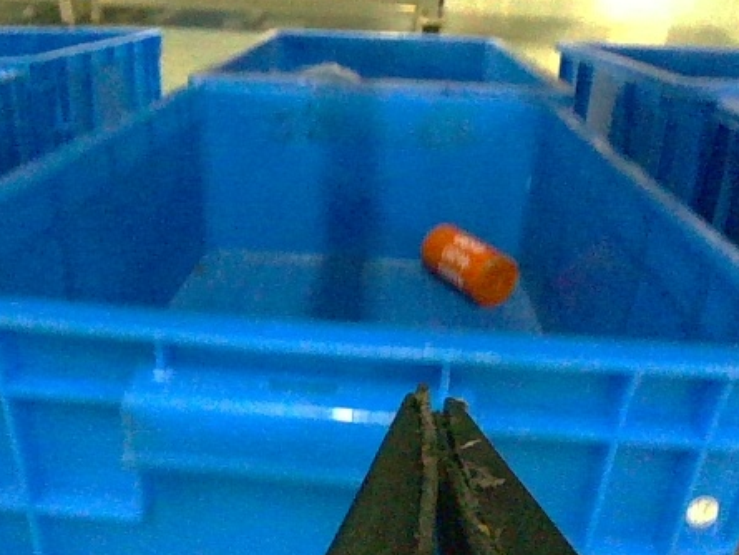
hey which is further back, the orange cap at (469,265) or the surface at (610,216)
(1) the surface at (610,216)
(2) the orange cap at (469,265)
(2)
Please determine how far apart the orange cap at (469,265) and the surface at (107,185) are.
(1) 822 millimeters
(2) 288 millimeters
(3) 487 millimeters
(2)
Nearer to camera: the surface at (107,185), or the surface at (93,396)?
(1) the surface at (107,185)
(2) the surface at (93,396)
(2)
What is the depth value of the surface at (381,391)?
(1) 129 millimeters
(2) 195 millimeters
(2)
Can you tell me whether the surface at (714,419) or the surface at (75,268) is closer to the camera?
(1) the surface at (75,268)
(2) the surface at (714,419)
(2)
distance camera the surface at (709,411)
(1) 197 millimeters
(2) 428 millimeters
(1)
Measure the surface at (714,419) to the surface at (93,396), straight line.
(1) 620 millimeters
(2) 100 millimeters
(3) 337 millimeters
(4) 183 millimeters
(4)
